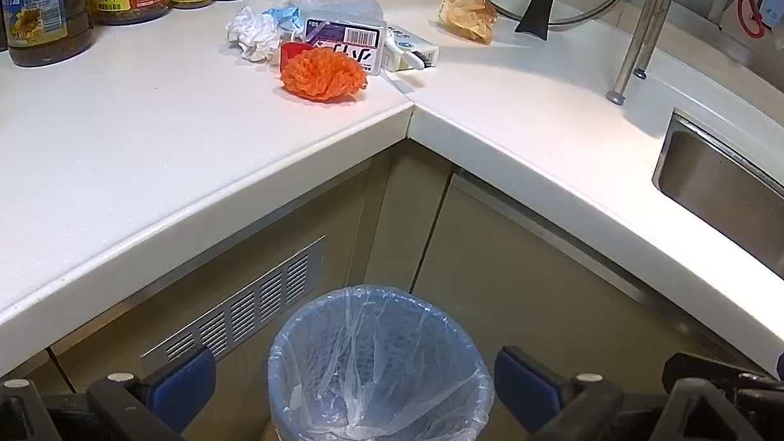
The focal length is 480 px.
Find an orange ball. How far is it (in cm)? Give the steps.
Position in the image: (322, 73)
Endpoints: (282, 84), (360, 64)
Span in pixels = √((360 - 282)² + (84 - 64)²) = 81 px
Actual span ≈ 7.4 cm
Distance = focal length × actual span / span in pixels = 480 × 7.4 / 81 = 43.9 cm
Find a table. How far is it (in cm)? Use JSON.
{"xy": [144, 150], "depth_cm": 33.9}
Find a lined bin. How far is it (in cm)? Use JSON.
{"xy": [379, 375], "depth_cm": 64.8}
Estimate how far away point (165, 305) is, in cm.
35.7
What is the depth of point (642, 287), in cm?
38.6
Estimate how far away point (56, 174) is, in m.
0.30
